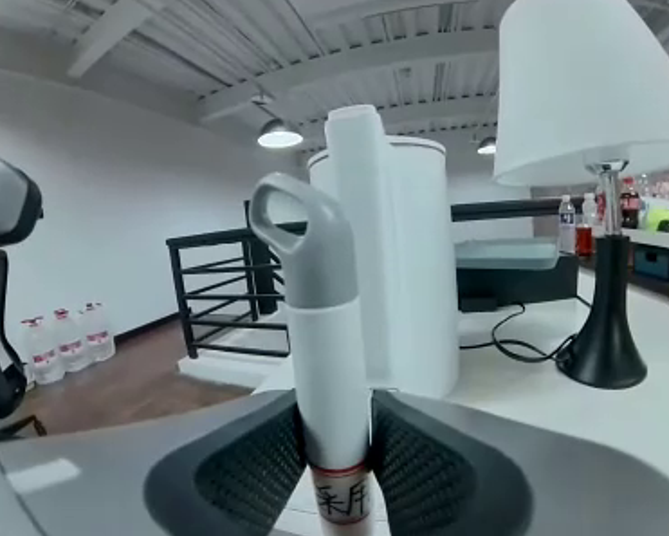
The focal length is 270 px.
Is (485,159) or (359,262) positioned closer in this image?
(359,262)

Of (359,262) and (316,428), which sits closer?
(316,428)

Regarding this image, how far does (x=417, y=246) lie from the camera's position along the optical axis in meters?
0.20

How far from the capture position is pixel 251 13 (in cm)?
184.7

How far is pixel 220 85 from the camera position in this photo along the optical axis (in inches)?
117.14

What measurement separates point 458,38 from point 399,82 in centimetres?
121.0

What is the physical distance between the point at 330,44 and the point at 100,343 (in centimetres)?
374.3

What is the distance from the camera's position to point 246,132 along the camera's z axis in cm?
416.3

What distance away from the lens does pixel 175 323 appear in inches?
117.17

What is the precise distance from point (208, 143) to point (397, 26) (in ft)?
9.32

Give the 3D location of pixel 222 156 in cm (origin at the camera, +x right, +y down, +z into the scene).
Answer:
(-168.5, -166.2, 373.2)

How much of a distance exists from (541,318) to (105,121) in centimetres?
354.2

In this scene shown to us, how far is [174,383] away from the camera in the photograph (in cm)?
167.6

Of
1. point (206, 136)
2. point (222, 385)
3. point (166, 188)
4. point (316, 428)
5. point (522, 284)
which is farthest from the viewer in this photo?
point (206, 136)

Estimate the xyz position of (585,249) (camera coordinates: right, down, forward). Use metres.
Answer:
(0.875, -0.056, 0.738)

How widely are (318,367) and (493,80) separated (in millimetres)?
4757

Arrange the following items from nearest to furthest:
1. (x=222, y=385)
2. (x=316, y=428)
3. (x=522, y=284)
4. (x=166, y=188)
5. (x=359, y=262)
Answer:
(x=316, y=428) < (x=359, y=262) < (x=522, y=284) < (x=222, y=385) < (x=166, y=188)

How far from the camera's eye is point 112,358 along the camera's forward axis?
80.30 inches

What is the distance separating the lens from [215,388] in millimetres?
1618

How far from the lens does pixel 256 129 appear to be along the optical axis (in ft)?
14.53

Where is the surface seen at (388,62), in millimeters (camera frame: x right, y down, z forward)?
(566, -2203, 2438)

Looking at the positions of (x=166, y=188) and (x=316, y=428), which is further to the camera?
(x=166, y=188)

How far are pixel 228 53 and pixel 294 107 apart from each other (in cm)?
153.7
